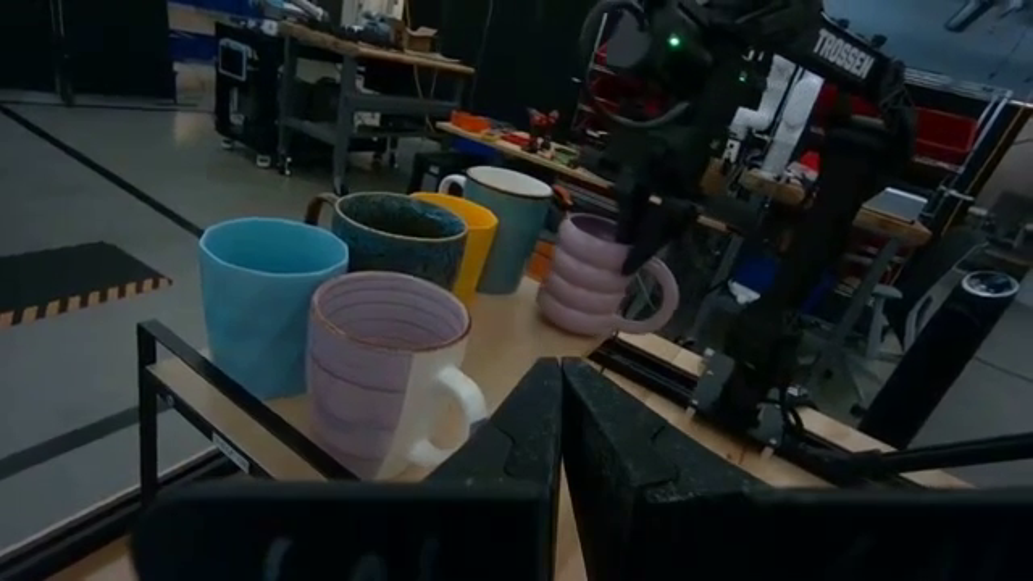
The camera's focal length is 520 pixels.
**The blue mug near (270, 257) needs to end up where the ribbed lilac mug near (389, 323) is; how far left/right, up/down and forward/back should it go by the camera's axes? Measure in m. Positive means right and down and forward.**
+0.091, +0.044, -0.035

**Would a 0.054 meters gap between the fingers be too small for the ribbed lilac mug near (389, 323)? Answer yes or no.**
yes

**If the dark mug near (407, 249) marks the destination, how far should the blue mug near (270, 257) travel left/right, up/down and forward/back as the camera sees it? Measure in m. Count right and down and forward as positive.**
+0.095, -0.005, +0.001

